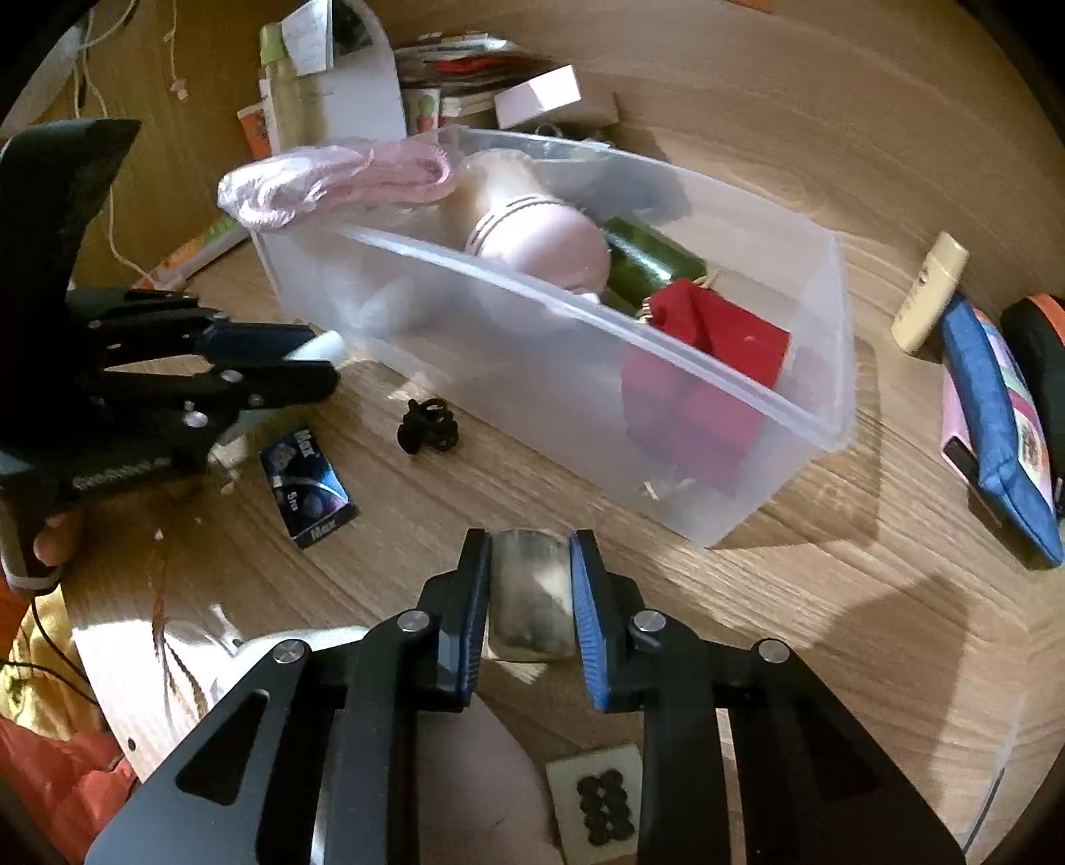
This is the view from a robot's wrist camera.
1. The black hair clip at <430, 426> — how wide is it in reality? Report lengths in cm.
Approx. 2.2 centimeters.
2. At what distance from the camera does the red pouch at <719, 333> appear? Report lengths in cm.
Approx. 15.3 centimeters.
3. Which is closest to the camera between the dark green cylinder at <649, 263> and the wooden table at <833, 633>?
The wooden table.
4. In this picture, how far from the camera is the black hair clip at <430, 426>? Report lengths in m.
Approx. 0.149 meters.
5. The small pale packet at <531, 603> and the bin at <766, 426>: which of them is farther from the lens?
The small pale packet.
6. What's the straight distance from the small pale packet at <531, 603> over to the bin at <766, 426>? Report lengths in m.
Approx. 0.076 meters.
